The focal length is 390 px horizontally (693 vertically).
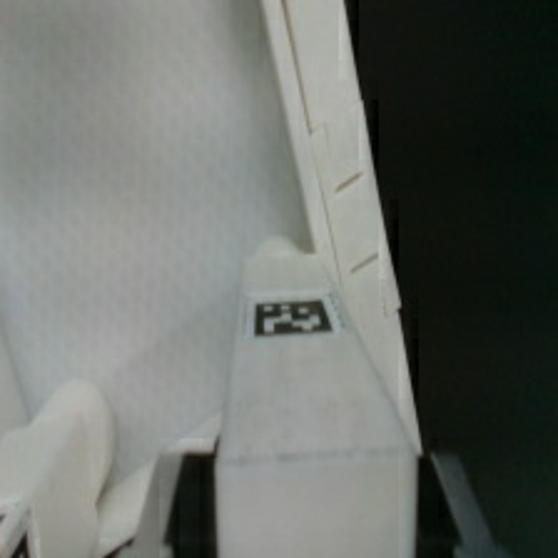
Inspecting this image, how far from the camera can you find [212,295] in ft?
0.62

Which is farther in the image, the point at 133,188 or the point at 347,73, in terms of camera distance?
the point at 133,188

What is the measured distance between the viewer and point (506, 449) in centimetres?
20.9

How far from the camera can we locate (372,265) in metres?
0.16

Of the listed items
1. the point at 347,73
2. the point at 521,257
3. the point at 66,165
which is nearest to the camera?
the point at 347,73

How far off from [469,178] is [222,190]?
118 mm

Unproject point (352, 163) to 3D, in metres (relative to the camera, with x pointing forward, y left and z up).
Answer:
(0.158, -0.028, 0.025)

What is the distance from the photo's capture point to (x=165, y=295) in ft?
0.61

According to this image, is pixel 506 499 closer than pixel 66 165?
No

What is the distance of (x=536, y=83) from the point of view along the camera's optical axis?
18.8cm

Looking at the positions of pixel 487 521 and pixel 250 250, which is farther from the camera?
pixel 487 521

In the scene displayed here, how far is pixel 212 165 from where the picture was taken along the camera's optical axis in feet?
0.60

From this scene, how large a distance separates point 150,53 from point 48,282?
0.08 metres

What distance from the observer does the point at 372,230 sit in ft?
0.53

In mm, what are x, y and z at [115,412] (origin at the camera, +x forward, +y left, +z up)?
(191, 81, -38)

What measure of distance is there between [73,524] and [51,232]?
76 millimetres

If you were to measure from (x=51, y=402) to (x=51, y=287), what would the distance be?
0.097 ft

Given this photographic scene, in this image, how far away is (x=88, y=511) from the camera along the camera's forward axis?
0.16 meters

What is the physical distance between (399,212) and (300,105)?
0.06 m

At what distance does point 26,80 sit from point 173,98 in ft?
0.21

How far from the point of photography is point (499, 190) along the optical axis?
0.631 ft

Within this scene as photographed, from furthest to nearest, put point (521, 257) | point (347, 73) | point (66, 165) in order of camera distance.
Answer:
point (521, 257), point (66, 165), point (347, 73)

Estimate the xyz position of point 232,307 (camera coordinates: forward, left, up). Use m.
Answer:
(0.190, 0.024, -0.009)
